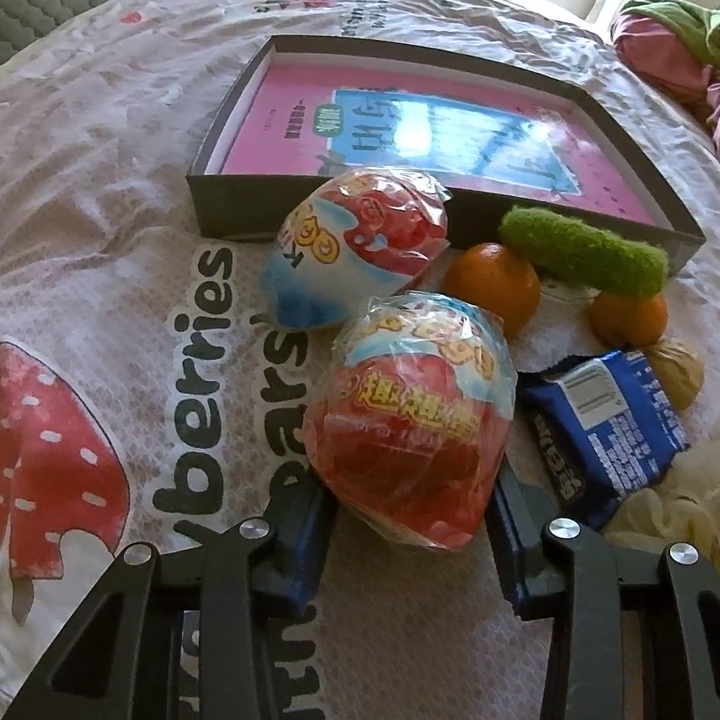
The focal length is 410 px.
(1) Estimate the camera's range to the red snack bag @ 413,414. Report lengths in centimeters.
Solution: Looks like 8.7 cm.
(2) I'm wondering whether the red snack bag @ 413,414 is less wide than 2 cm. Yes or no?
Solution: no
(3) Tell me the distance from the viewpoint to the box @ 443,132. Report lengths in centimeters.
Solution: 25.3 cm.
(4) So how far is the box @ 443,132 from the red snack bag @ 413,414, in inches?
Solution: Somewhere around 9.2 in.
